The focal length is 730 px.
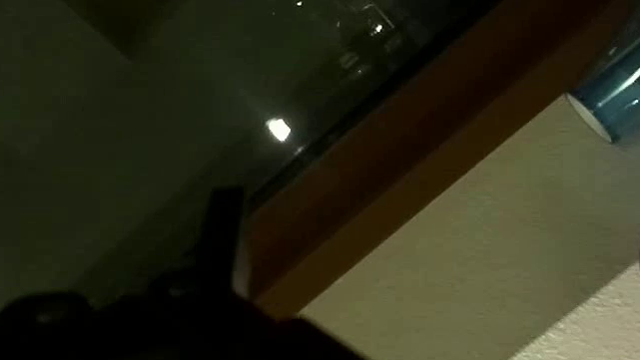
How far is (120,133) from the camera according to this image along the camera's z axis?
2.325ft

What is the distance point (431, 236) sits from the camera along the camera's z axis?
1.811 feet

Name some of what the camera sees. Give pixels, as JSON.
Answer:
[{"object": "window", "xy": [18, 75]}]

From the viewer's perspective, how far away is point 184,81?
0.710 meters

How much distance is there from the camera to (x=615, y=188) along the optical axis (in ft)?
1.613

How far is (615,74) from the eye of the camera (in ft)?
1.545

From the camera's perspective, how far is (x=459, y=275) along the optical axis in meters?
0.533

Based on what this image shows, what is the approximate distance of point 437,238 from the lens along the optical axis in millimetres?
550
